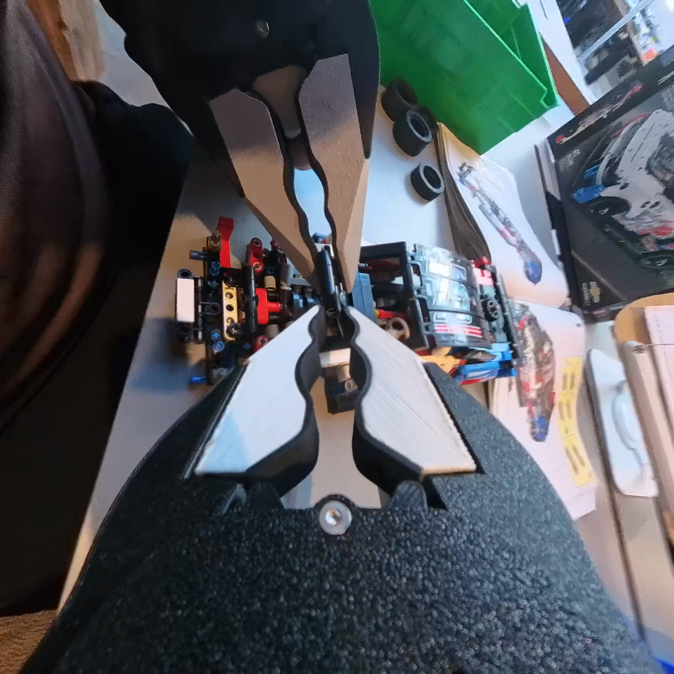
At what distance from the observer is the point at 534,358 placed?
329mm

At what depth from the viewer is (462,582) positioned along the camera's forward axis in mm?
44

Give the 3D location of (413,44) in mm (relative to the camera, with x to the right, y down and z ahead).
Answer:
(84, -321, 310)

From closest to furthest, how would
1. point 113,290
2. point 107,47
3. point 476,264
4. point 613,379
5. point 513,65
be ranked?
point 113,290
point 476,264
point 513,65
point 613,379
point 107,47

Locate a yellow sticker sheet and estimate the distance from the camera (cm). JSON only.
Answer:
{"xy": [572, 419], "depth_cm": 38.7}

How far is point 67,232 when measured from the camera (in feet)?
0.55

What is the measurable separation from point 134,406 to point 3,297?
8.1 centimetres

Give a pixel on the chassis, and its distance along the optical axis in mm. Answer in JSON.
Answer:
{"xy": [226, 302], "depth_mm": 167}

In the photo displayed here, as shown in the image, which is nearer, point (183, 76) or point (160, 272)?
point (183, 76)

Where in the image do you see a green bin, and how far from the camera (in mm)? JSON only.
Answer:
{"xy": [456, 65], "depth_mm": 328}

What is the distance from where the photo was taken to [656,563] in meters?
0.42

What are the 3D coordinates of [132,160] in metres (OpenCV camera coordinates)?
(-0.190, -0.164, 0.263)

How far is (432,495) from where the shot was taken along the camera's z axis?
0.06 meters

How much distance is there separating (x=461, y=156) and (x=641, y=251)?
35.2 cm

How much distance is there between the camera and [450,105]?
0.37 m

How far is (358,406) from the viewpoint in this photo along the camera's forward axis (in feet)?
0.26

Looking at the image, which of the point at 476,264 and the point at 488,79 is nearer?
the point at 476,264

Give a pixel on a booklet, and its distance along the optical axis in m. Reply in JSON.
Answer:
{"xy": [503, 226], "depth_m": 0.377}

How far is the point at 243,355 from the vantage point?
16.8cm

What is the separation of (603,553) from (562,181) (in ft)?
2.22

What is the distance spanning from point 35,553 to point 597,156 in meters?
0.95
